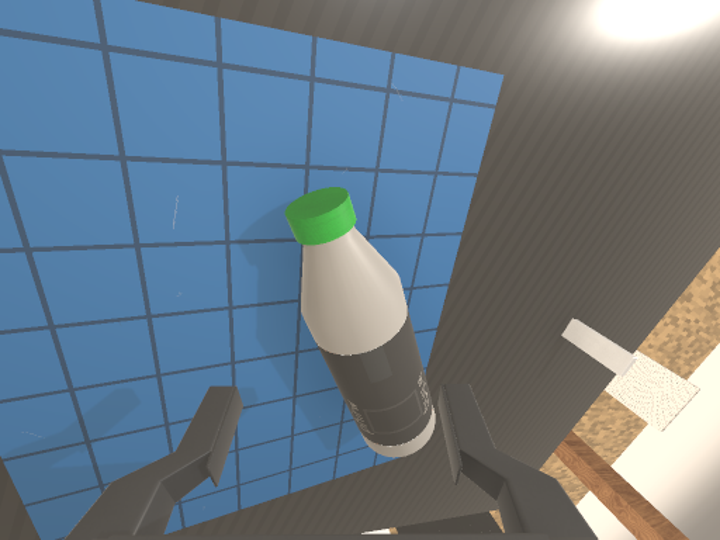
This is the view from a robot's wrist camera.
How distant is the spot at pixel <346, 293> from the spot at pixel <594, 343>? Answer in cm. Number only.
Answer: 28.1
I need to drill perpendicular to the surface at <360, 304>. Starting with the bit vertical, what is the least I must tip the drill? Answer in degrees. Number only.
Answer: 23
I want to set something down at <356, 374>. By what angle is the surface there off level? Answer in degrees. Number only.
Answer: 36
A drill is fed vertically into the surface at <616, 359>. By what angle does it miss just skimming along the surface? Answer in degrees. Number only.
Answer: 0
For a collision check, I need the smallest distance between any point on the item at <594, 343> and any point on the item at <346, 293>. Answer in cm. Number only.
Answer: 17.4
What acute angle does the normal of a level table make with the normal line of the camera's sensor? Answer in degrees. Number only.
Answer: 36
